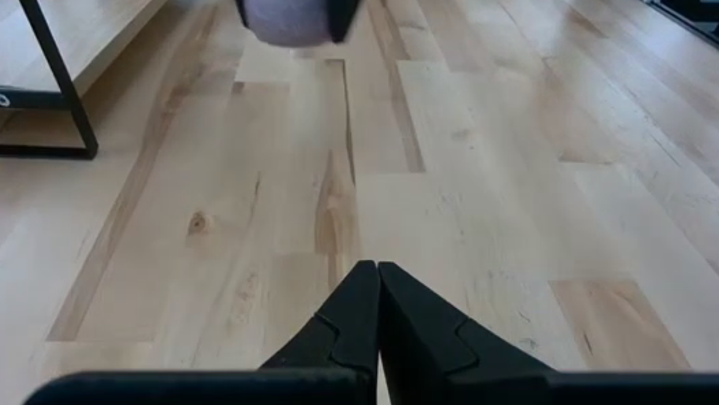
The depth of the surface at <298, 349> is 6 cm.
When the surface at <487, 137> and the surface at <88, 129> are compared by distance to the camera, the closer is the surface at <88, 129>.
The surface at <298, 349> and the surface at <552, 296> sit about 18 cm from each other.
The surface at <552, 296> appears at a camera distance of 21 cm.
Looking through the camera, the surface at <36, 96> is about 23 cm away.
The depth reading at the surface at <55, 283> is 19 cm.
